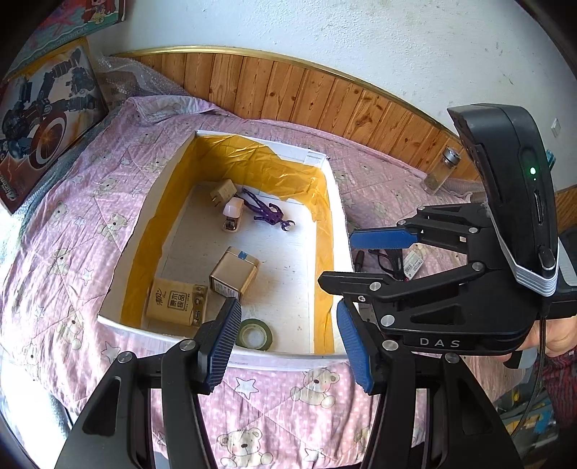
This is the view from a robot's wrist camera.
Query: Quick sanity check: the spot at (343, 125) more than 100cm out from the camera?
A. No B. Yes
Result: A
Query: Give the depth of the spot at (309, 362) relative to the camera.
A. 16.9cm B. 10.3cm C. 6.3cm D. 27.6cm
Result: A
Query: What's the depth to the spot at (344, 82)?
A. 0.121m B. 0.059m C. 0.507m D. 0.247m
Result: C
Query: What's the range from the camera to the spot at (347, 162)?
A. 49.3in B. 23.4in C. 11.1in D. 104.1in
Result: B
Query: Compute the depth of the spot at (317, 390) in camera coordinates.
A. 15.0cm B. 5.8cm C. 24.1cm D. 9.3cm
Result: C
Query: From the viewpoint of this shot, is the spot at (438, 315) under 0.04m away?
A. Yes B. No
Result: B
